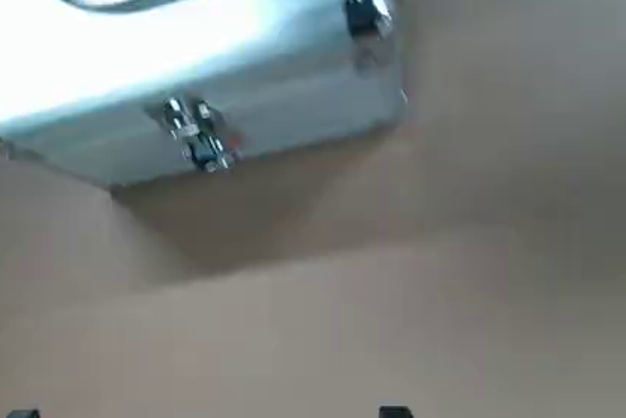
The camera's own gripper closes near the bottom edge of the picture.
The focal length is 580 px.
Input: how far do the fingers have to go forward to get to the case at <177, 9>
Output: 16.5 centimetres
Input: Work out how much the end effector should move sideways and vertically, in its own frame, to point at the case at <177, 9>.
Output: 2.9 centimetres left; 14.2 centimetres up
